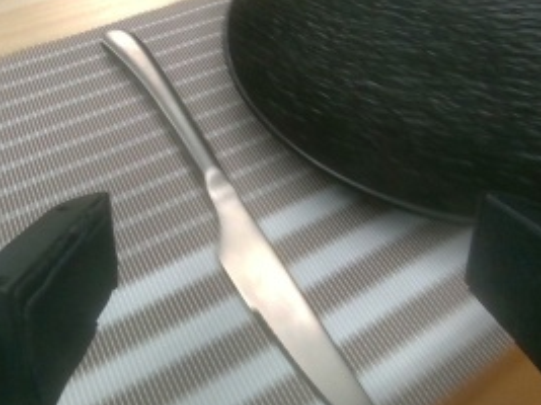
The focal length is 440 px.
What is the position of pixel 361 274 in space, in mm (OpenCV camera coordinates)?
(35, 27, 171)

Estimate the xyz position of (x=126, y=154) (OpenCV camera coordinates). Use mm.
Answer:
(-64, -21, 192)

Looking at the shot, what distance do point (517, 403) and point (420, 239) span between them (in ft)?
0.207

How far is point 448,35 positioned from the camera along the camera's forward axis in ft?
0.770

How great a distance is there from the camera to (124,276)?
0.162 meters

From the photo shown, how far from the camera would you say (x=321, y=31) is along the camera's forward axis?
0.227 metres

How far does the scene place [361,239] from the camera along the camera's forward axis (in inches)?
7.03

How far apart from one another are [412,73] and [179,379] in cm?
17.4

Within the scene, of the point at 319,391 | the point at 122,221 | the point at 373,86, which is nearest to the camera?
the point at 319,391

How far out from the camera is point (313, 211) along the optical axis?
0.604 feet

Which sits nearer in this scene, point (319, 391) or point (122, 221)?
point (319, 391)

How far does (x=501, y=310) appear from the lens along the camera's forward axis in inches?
3.44

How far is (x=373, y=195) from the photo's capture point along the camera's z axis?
0.162 m

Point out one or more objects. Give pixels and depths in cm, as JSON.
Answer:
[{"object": "silver knife", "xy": [256, 248], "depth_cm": 17.2}, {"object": "black textured plate", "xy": [450, 75], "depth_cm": 22.0}, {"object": "striped placemat", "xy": [43, 136], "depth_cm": 19.4}]

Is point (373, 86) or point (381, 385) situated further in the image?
point (373, 86)

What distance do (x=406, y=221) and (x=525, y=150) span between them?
0.064 metres

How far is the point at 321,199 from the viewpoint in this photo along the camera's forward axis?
18.8cm

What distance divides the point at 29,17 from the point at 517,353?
0.308 metres
